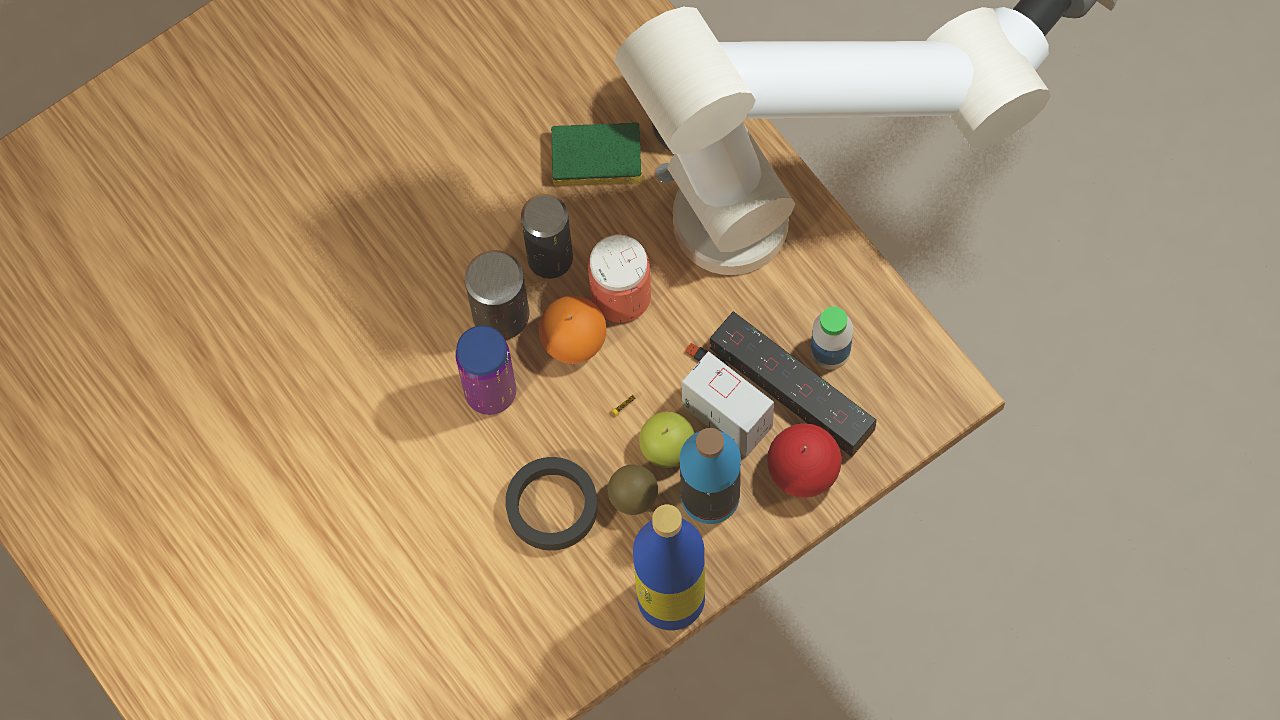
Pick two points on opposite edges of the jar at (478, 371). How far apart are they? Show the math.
Physical size ~ 5.7 cm
Edges: (460, 375), (511, 365)
Apparent size = sqrt((511 - 460)**2 + (375 - 365)**2) = 52 px
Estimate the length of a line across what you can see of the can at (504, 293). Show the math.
Physical size ~ 6.4 cm
Edges: (469, 300), (525, 289)
Apparent size = sqrt((525 - 469)**2 + (300 - 289)**2) = 57 px
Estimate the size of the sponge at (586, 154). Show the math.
Physical size ~ 10.3 cm
Edges: (552, 156), (640, 152)
Apparent size = sqrt((640 - 552)**2 + (156 - 152)**2) = 88 px
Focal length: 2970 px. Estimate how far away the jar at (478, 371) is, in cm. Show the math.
Depth = focal length * physical size / apparent size = 2970 * 5.7 / 52 = 325.6 cm
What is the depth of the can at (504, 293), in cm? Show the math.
Depth = focal length * physical size / apparent size = 2970 * 6.4 / 57 = 333.5 cm
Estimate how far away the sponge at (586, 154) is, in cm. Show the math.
Depth = focal length * physical size / apparent size = 2970 * 10.3 / 88 = 347.6 cm
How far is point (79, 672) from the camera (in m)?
4.240
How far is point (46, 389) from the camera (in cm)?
342.2
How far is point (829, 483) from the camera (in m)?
3.311
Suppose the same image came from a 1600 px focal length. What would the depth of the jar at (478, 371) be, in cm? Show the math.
Depth = focal length * physical size / apparent size = 1600 * 5.7 / 52 = 175.4 cm
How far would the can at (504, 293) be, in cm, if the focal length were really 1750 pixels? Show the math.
Depth = focal length * physical size / apparent size = 1750 * 6.4 / 57 = 196.5 cm
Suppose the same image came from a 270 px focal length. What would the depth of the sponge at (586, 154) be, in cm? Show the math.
Depth = focal length * physical size / apparent size = 270 * 10.3 / 88 = 31.6 cm
